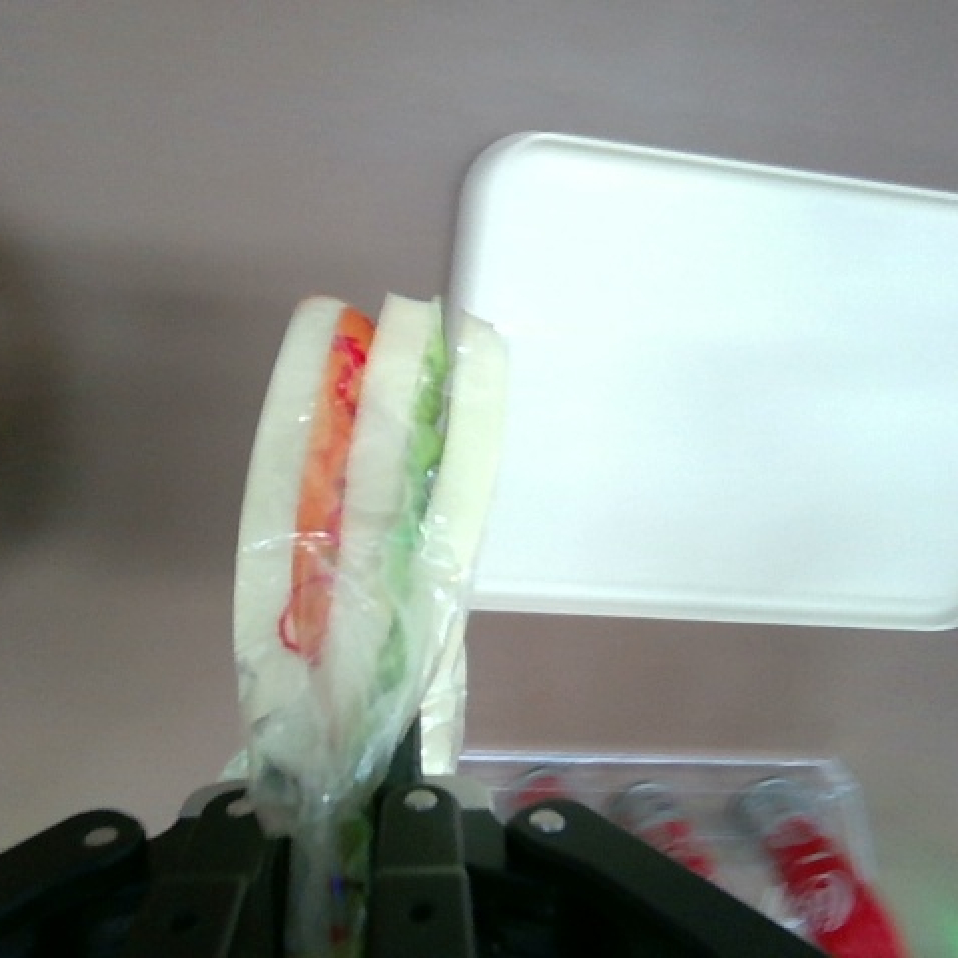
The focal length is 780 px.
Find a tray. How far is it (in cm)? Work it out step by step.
Position in the image: (749, 382)
Edge pixels: (755, 621), (777, 168)
Apparent size = √((777 - 755)² + (621 - 168)²) = 454 px
True size ≈ 27.3 cm
Depth = focal length · true size / apparent size = 780 · 27.3 / 454 = 46.9 cm
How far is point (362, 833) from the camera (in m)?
0.122
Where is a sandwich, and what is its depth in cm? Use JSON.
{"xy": [362, 539], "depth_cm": 14.3}
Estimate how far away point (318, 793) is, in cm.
12.3
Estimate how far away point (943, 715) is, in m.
0.553
